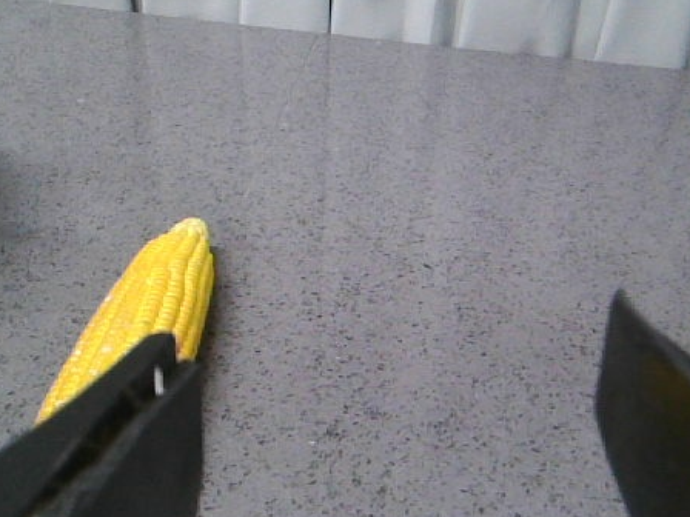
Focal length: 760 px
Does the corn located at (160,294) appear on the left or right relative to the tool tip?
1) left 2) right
1) left
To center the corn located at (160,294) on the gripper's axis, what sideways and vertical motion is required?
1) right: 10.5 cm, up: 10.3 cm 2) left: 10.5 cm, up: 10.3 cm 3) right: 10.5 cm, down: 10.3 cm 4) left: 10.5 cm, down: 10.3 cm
4) left: 10.5 cm, down: 10.3 cm
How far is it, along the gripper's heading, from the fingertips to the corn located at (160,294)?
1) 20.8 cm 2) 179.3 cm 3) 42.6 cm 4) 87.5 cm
1) 20.8 cm
